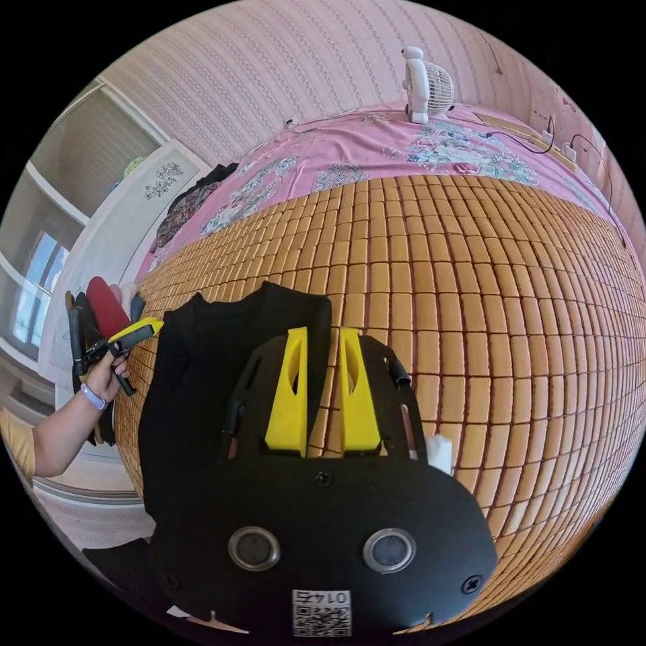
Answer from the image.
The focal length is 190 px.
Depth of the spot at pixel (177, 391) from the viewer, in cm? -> 26.0 cm or so.
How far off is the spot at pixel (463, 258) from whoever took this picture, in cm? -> 15.9 cm, roughly.
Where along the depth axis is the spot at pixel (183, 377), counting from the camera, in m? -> Around 0.263 m.
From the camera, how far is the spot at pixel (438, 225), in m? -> Looks like 0.184 m.
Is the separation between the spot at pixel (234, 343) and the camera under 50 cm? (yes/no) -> Yes
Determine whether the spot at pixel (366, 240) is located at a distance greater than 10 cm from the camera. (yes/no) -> Yes
